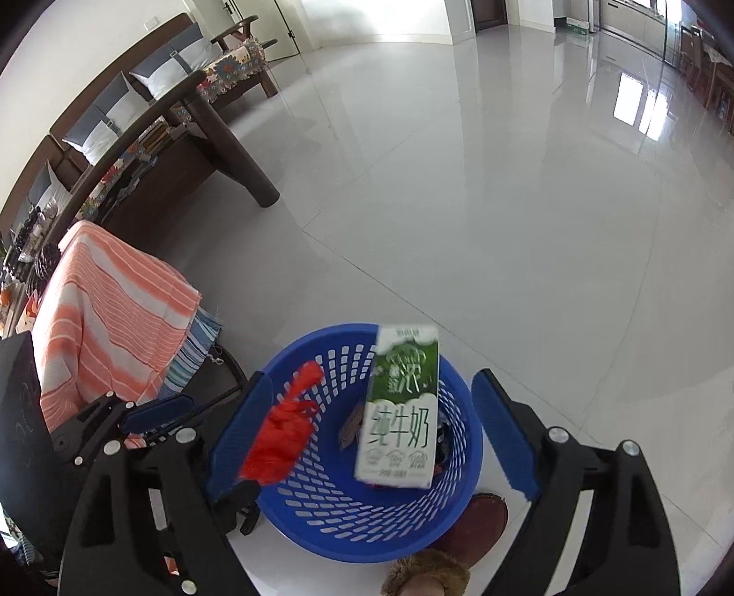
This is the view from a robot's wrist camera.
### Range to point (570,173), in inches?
24.7in.

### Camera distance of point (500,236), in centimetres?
59.4cm.

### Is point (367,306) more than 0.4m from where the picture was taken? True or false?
True.

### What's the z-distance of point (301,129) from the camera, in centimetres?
105.9cm.

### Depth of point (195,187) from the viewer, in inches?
34.1in.

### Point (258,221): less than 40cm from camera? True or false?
False.

